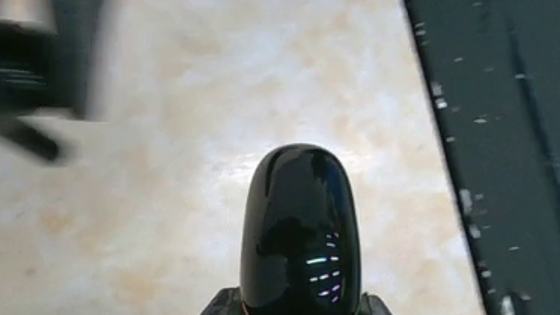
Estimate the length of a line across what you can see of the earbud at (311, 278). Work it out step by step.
True size ≈ 2.2 cm
Edges: (241, 278), (359, 278)
Size in the image = 359 − 241 = 118 px
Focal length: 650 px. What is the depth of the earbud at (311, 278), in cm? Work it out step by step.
Distance from the camera = focal length × true size ÷ size in the image = 650 × 2.2 ÷ 118 = 12.1 cm
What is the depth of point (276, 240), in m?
0.121
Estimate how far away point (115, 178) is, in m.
0.315
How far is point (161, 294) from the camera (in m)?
0.306
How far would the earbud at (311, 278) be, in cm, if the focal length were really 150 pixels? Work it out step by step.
Distance from the camera = focal length × true size ÷ size in the image = 150 × 2.2 ÷ 118 = 2.8 cm
